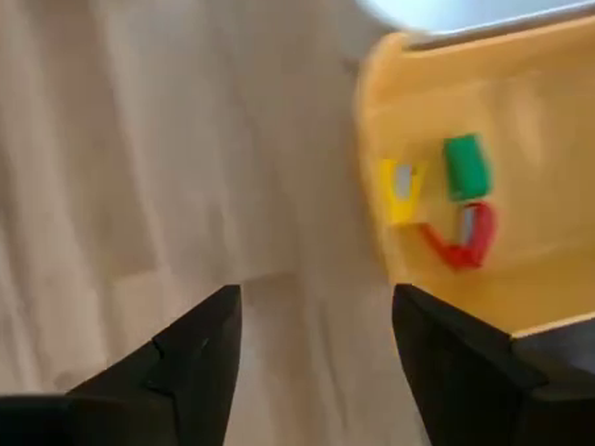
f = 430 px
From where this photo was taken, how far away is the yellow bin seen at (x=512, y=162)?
approx. 27.0 cm
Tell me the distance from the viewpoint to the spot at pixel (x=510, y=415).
approx. 6.2 cm
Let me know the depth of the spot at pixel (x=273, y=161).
approx. 26.3 cm
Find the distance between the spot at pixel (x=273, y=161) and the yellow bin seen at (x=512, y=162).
approx. 14.9 cm
